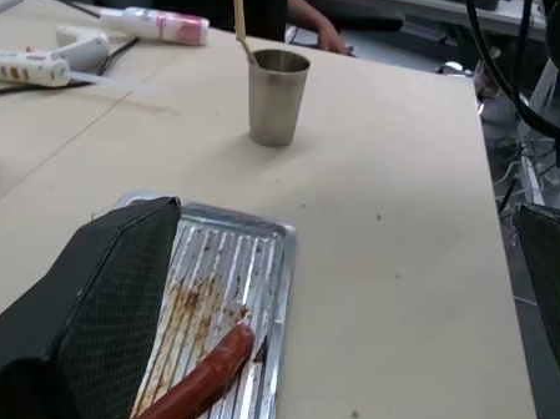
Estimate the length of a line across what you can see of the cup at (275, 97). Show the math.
Actual span ≈ 4.9 cm
Edges: (249, 92), (299, 103)
Apparent span = √((299 - 249)² + (103 - 92)²) = 51 px
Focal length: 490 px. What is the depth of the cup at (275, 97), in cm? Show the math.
Distance = focal length · actual span / apparent span = 490 · 4.9 / 51 = 47.1 cm
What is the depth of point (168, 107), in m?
0.52
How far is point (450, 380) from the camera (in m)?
0.29
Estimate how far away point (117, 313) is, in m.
0.07
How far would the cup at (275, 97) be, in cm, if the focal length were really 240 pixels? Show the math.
Distance = focal length · actual span / apparent span = 240 · 4.9 / 51 = 23.1 cm
